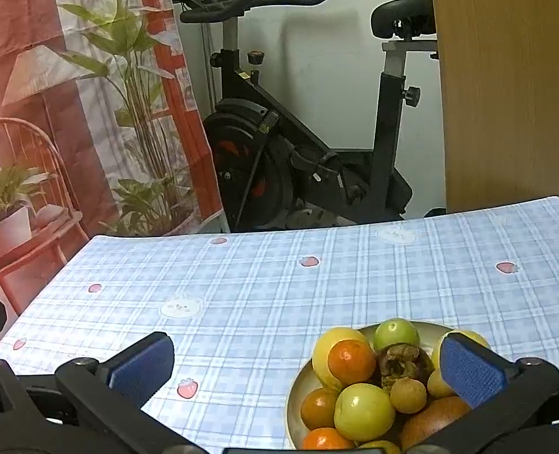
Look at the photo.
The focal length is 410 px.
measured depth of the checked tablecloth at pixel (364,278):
0.526 metres
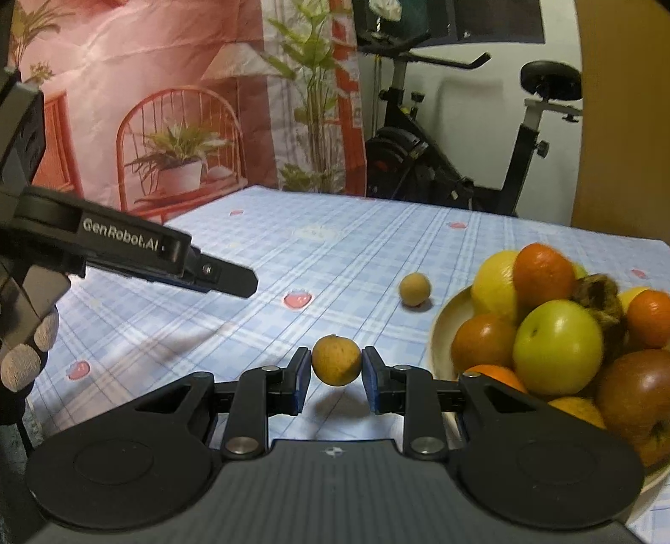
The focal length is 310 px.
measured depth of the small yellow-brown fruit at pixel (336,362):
0.122 metres
